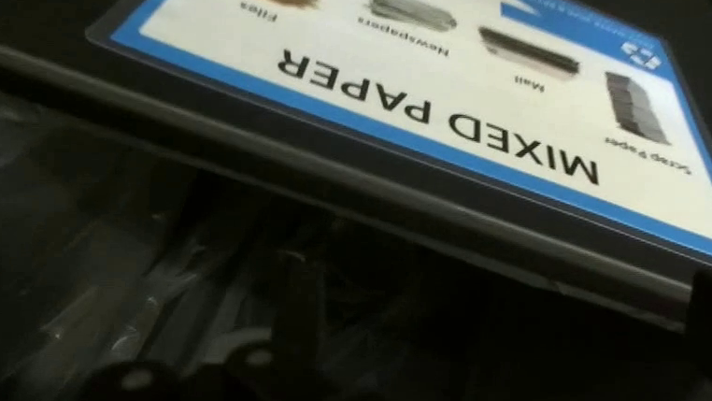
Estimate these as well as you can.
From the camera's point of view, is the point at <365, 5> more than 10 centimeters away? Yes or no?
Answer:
yes
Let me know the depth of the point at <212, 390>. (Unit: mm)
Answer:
Close to 111 millimeters.
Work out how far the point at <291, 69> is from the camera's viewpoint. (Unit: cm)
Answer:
Approximately 28.2 centimeters.
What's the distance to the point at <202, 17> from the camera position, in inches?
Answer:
11.3 inches or so.
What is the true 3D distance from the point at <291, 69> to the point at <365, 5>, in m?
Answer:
Roughly 0.082 meters.
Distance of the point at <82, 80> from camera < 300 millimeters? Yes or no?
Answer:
yes
